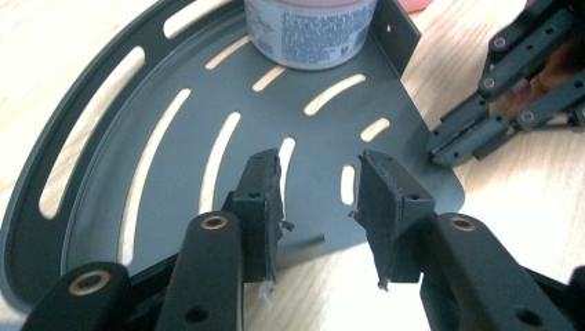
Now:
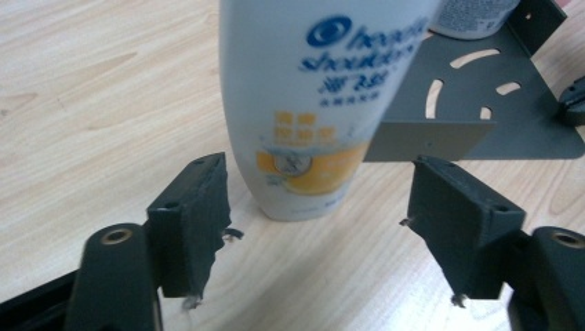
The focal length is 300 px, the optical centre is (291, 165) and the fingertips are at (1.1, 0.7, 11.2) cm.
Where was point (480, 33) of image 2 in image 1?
[338, 60]
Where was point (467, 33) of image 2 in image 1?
[320, 64]
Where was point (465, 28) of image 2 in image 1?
[316, 59]
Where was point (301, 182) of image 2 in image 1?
out of view
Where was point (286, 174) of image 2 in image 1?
out of view
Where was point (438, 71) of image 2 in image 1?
[291, 121]
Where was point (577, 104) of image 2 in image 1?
[442, 151]
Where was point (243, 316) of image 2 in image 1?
out of view
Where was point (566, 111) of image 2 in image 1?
[432, 160]
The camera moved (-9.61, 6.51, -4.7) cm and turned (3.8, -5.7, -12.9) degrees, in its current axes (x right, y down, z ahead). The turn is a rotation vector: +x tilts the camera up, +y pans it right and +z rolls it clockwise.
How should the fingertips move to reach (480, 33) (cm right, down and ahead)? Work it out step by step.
Match in image 1: (338, 60)
Lens distortion: small
Without the rotation = (338, 60) rotated by (-3.8, 5.7, 12.9) degrees = (388, 96)
Parallax in x = 388 - 480 = -92 px
Pixels from centre = 388 - 291 = 97 px
Depth = (focal length · move right - pixels from centre · move ahead) / parallax = (300 · (-9.61) - 97 · (-4.7)) / (-92) = (-2883 - (-455.9)) / (-92) = -2427.1 / (-92) = 26.4 cm
Right of the camera ≈ 16.9 cm
Down from the camera ≈ -11.7 cm
From the fingertips = (right, down, depth) - fingertips = (16.9, -11.7, 26.4) - (1.1, 0.7, 11.2) = (15.8, -12.4, 15.2) cm
Is that point where the fingertips would close? no
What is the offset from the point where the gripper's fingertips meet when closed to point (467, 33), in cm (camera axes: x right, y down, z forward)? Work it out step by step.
Match in image 1: (320, 64)
Lens distortion: small
Without the rotation = (320, 64) rotated by (-3.8, 5.7, 12.9) degrees = (369, 96)
Parallax in x = 369 - 467 = -98 px
Pixels from centre = 369 - 291 = 78 px
Depth = (focal length · move right - pixels from centre · move ahead) / parallax = (300 · (-9.61) - 78 · (-4.7)) / (-98) = (-2883 - (-366.6)) / (-98) = -2516.4 / (-98) = 25.7 cm
Right of the camera ≈ 15.3 cm
Down from the camera ≈ -11.4 cm
From the fingertips = (right, down, depth) - fingertips = (15.3, -11.4, 25.7) - (1.1, 0.7, 11.2) = (14.2, -12.1, 14.5) cm
Is that point where the fingertips would close? no
